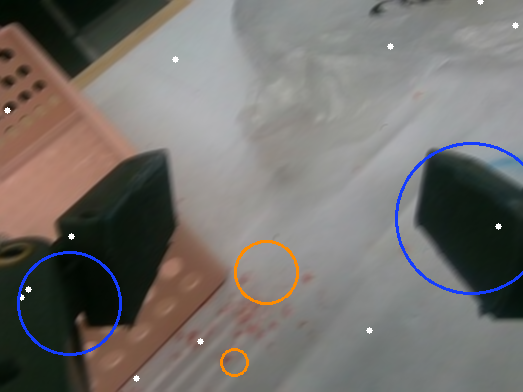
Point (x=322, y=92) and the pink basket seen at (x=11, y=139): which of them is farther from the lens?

the pink basket seen at (x=11, y=139)

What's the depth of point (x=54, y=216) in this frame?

about 0.265 meters

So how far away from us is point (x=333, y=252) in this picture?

about 0.167 meters

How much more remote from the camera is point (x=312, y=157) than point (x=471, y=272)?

about 0.121 meters

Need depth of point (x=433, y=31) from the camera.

about 0.228 meters

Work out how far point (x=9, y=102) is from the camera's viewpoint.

about 0.312 meters

